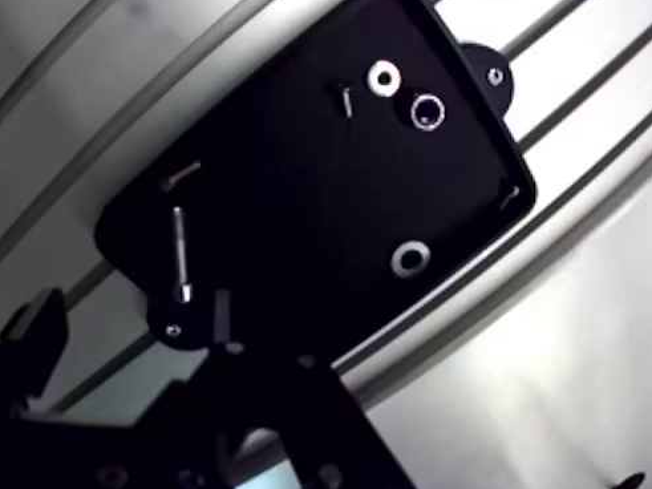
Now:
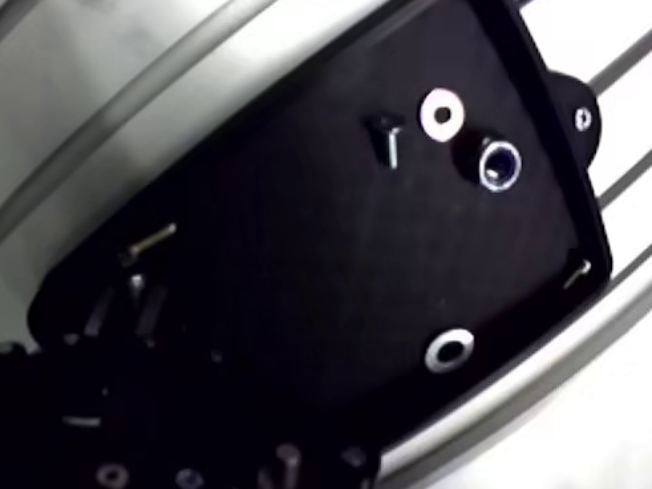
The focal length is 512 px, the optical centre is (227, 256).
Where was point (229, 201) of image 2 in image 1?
[236, 145]
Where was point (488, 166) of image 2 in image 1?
[419, 113]
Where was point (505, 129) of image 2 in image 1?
[431, 86]
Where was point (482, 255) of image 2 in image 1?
[427, 182]
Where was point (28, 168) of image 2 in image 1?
[94, 127]
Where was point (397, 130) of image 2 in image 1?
[348, 89]
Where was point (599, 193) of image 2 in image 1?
[519, 135]
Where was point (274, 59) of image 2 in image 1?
[263, 47]
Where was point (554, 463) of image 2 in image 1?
[522, 373]
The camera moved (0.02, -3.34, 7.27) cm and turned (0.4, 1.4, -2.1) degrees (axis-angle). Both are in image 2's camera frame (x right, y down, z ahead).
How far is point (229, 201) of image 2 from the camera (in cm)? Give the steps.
Match in image 1: (236, 145)
Lens distortion: small
Corrected for the turn = (236, 145) rotated by (-0.4, -1.4, 2.1) degrees = (227, 149)
Parallax in y = 149 − 201 = -52 px
Pixels from centre = 149 − 256 = -107 px
Depth = (focal length × move down − pixels from centre × move ahead) ÷ parallax = (512 × (-3.34) − (-107) × 7.27) ÷ (-52) = (-1710.08 − (-777.89)) ÷ (-52) = -932.19 ÷ (-52) = 17.9 cm
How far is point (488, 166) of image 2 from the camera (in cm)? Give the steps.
Match in image 1: (419, 113)
Lens distortion: too large to triangulate
Estimated depth ≈ 16.0 cm
